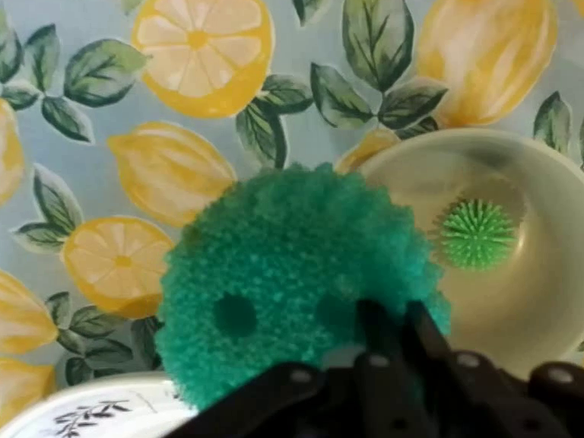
the sponge/the spiky bright green ball farther from lens ... The spiky bright green ball.
measured depth of the bowl ... 0.305 meters.
width across the spiky bright green ball ... 0.043 meters.
